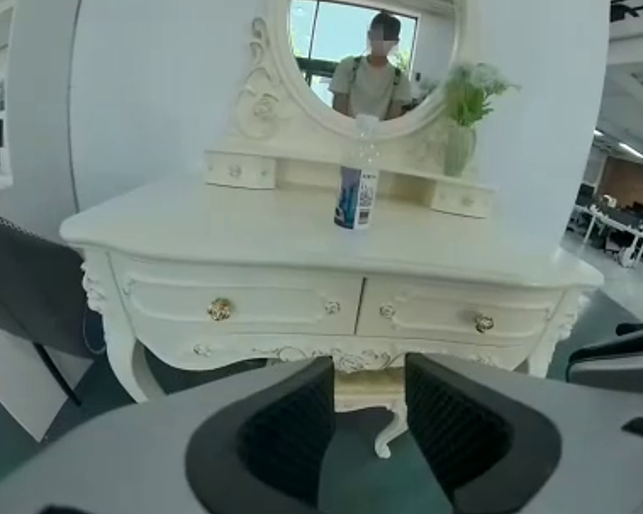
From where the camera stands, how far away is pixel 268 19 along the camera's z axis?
472 millimetres

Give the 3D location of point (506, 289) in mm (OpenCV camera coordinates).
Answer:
(282, 55, 333)

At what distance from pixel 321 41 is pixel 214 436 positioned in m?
0.743

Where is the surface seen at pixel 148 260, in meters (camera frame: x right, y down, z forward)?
(-0.234, 0.008, 0.323)

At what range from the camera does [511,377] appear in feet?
0.246

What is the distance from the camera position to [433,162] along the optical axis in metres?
0.605

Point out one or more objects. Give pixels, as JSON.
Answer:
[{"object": "oval mirror", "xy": [374, 17]}]

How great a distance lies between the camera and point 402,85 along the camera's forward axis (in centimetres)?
55.8

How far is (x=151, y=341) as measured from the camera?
40.9 centimetres

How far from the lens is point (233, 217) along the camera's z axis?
412 millimetres

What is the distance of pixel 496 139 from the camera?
1.963ft

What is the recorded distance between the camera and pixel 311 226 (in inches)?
16.02

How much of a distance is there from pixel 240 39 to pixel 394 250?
63.5 cm

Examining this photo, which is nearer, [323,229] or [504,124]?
[323,229]

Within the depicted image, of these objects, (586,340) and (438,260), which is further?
(586,340)

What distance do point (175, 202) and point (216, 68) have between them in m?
0.382

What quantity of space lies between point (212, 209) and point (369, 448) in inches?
34.16

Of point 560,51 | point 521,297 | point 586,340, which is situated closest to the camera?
point 521,297
